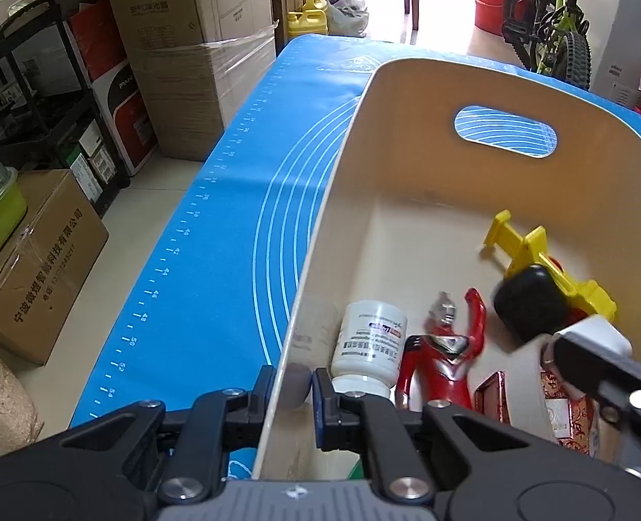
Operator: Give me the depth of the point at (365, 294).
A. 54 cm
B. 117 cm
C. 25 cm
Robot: C.
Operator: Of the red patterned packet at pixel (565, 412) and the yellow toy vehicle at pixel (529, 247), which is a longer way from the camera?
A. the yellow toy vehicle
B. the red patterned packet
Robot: A.
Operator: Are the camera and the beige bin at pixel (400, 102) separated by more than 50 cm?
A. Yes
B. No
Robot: B.
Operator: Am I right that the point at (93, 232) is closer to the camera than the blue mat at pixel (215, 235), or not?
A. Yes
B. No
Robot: B.
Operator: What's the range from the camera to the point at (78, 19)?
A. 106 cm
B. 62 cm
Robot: B.
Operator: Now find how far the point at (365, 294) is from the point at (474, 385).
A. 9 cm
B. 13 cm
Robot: A.
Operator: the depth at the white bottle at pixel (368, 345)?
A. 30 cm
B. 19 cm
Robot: B.
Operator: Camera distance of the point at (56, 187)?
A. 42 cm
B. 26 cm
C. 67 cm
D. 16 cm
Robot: C.
